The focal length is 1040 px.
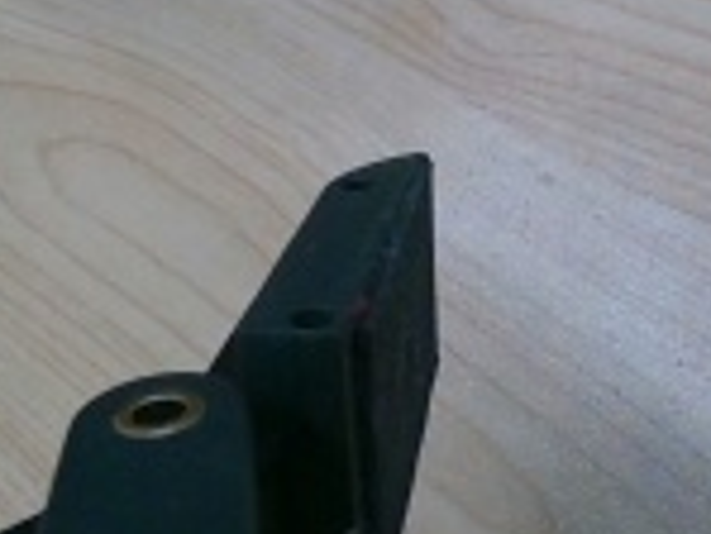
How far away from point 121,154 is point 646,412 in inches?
3.64

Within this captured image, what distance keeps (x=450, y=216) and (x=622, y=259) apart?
26mm

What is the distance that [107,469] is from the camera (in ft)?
0.22

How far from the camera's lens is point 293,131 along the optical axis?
0.17 meters

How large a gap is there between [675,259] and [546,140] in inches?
1.14

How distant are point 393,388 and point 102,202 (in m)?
0.10

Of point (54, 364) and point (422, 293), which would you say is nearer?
point (422, 293)

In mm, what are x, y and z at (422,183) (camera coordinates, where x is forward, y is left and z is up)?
(97, -7, 8)

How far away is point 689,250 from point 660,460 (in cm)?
3.1

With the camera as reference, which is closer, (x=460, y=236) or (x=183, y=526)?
(x=183, y=526)

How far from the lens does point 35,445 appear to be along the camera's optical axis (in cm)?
14.7

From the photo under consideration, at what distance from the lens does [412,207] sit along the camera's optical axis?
94mm

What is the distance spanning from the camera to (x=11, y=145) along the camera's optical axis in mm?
179

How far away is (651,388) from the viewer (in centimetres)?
12.9

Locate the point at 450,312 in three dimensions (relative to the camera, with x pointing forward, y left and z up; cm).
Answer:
(14.2, -1.3, -0.6)

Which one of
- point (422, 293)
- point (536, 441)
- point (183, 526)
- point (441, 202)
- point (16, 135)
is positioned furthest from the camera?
point (16, 135)

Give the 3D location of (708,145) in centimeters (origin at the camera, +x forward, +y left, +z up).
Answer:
(14.7, -5.2, 1.8)

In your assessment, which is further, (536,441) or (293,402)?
(536,441)

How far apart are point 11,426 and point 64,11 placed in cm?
8.1

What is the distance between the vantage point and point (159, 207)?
6.49 inches

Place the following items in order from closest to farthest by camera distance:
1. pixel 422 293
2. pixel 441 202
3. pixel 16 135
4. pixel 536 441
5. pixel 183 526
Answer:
pixel 183 526 → pixel 422 293 → pixel 536 441 → pixel 441 202 → pixel 16 135

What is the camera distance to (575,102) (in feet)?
0.52

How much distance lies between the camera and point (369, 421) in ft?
0.25
